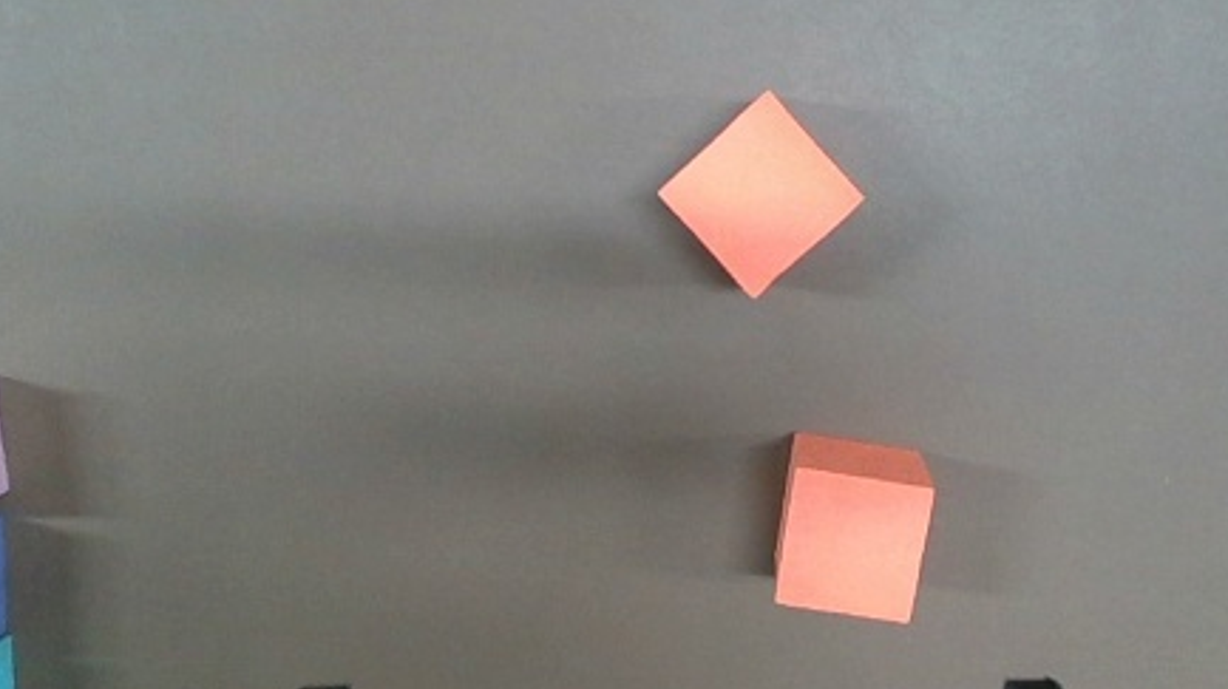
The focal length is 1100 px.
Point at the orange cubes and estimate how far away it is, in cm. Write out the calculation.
Pixel: (855, 523)
Opposite edges: (782, 518), (928, 539)
Size in pixels = sqrt((928 - 782)**2 + (539 - 518)**2) = 148 px
Real size ~ 6.2 cm
Depth = focal length * real size / size in pixels = 1100 * 6.2 / 148 = 46.1 cm
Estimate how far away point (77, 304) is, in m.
0.521
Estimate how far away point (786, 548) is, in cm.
46.6
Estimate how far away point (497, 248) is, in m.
0.510
